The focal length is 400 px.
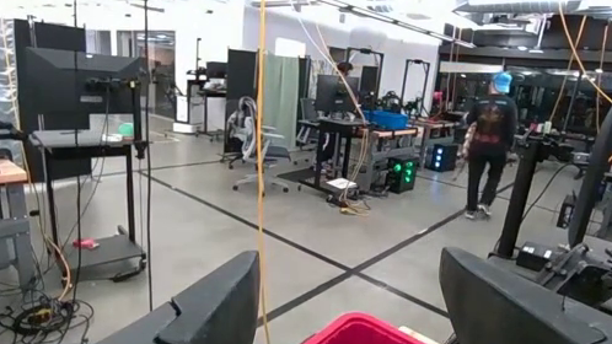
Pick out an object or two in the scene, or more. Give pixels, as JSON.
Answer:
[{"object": "person", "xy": [490, 140]}]

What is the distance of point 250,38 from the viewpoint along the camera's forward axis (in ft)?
19.933

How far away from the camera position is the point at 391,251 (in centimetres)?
337.4

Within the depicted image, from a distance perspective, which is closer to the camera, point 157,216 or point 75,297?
point 75,297

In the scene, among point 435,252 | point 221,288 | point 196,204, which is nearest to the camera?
point 221,288

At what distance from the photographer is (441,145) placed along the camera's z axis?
5.796m

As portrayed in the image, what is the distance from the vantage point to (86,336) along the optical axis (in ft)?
6.819

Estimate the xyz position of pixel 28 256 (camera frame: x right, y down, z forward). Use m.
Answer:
(-1.564, 0.477, 2.228)

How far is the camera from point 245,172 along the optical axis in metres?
5.156

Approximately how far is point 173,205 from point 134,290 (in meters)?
1.502

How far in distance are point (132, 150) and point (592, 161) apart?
2346 millimetres

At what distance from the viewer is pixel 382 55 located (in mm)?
5564

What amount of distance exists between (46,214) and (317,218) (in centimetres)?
226.7

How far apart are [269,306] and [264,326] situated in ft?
1.129

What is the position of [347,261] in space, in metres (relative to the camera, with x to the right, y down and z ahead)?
(0.331, 0.715, 3.148)

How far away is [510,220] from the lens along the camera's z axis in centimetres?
124.1

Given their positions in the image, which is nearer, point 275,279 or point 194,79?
point 275,279

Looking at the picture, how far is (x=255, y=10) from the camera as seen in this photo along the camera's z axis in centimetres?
597.0
